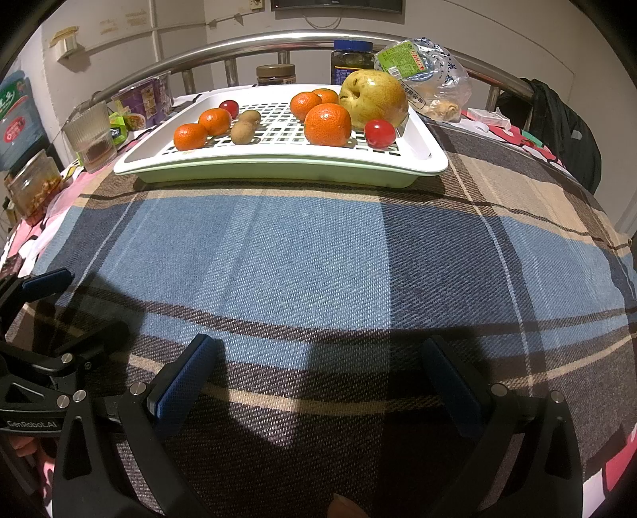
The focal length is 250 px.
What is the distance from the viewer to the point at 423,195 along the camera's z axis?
18.1cm

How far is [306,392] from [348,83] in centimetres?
25.7

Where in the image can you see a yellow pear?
(373, 97)

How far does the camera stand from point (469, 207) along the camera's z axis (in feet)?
0.574

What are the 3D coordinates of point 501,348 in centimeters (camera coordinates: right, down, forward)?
(10.5, 4.7, 10.4)

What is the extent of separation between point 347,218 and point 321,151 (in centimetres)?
4.9

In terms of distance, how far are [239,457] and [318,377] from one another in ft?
0.173

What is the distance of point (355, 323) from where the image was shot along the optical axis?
118mm

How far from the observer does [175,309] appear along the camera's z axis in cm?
12.1

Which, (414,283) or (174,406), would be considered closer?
(174,406)

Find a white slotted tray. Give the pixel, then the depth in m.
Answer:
(430, 157), 0.161 m

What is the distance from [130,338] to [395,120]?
0.284 metres

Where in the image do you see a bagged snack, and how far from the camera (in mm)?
(428, 76), 277 mm

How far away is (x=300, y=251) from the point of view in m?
0.146

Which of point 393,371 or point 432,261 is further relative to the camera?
point 432,261

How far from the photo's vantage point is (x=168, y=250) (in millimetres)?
147

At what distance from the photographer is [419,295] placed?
0.415 ft

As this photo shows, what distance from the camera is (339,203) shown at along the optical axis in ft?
0.565

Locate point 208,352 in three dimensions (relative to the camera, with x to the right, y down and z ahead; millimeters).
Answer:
(-49, 39, 99)

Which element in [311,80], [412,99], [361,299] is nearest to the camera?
[361,299]
